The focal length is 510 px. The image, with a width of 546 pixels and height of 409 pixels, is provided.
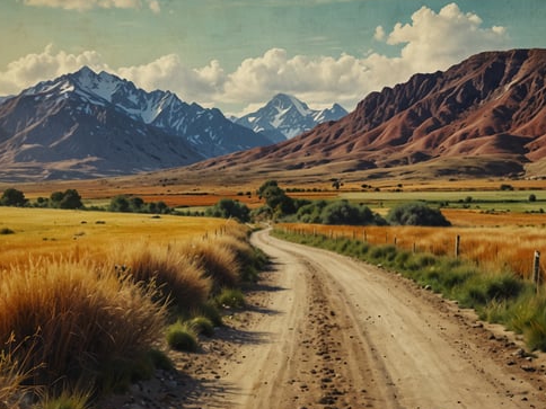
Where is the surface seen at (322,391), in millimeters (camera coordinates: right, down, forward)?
(840, 3212, 8718)

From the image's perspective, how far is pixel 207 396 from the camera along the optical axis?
8621 millimetres

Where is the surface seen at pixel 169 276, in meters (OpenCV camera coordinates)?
(-2.95, 2.07, 14.59)

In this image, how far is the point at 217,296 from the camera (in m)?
17.8

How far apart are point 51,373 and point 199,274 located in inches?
334

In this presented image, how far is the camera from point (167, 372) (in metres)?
9.56

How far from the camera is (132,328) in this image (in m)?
8.94

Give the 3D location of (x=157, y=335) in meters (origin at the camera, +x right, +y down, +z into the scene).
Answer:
(-2.22, 2.52, 9.80)

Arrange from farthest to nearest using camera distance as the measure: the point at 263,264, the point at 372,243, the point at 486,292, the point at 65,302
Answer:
1. the point at 372,243
2. the point at 263,264
3. the point at 486,292
4. the point at 65,302

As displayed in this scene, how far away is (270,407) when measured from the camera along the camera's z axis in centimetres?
796

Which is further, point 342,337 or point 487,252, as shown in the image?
point 487,252

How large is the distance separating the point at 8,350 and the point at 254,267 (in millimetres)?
21047

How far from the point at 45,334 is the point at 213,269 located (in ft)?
41.6

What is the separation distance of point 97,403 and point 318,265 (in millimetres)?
24625

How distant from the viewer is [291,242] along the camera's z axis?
5536cm

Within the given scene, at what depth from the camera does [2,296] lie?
7.77 m

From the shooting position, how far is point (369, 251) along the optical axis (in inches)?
1334

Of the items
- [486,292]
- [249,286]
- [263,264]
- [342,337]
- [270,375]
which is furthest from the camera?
[263,264]

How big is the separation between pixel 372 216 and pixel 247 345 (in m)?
68.8

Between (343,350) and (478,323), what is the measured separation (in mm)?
4871

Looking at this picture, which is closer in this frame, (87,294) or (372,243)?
(87,294)

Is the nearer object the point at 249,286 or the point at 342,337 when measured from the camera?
the point at 342,337

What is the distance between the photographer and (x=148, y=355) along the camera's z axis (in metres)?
9.40
